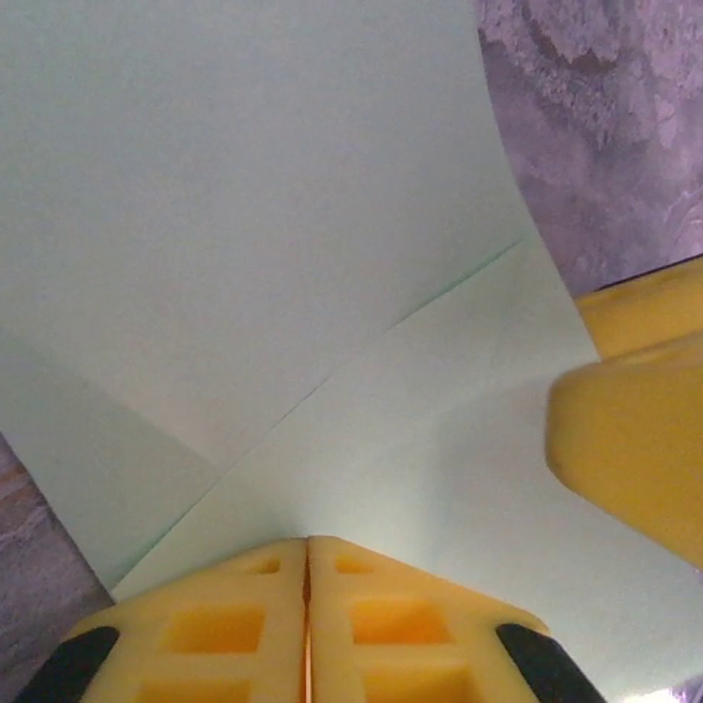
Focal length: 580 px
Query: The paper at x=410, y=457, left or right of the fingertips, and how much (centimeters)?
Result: right by 2.0
